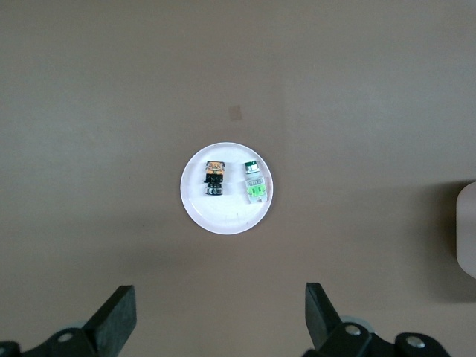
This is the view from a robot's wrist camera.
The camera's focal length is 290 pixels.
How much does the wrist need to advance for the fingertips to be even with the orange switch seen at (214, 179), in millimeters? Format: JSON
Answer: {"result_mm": 407}
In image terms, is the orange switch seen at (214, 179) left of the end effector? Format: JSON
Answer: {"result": true}
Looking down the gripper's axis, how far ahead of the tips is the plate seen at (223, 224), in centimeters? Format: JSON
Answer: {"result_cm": 42.6}
